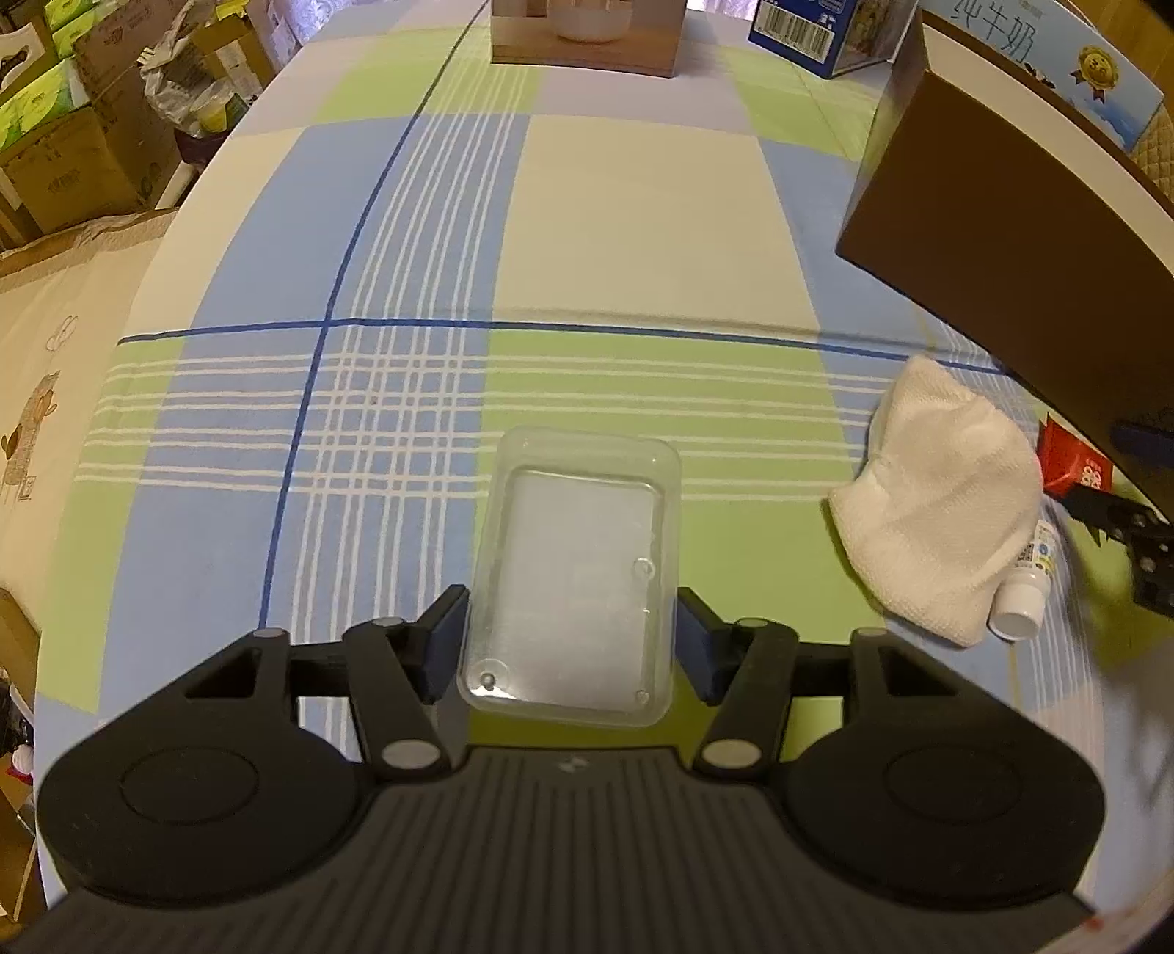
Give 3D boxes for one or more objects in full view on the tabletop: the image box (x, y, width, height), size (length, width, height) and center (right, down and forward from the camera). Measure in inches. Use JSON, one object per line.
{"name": "white cloth", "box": [830, 356, 212, 290], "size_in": [3.8, 2.6, 2.2], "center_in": [4.9, 0.6, 6.5]}

